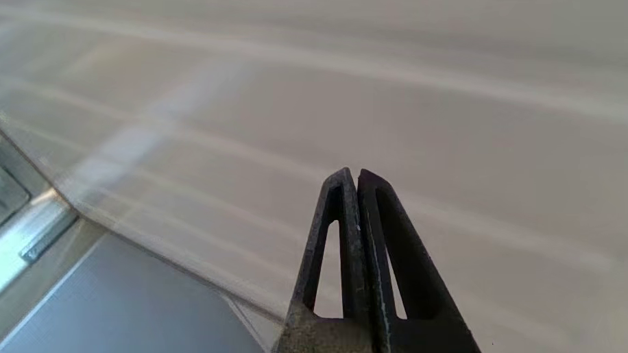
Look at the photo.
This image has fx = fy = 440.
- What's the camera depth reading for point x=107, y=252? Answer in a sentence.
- I'd say 55.1 cm.
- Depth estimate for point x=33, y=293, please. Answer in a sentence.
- Its depth is about 50.3 cm.
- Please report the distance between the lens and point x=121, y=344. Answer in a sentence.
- The depth is 59.9 cm.
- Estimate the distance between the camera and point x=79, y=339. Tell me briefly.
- 54.1 cm or so.
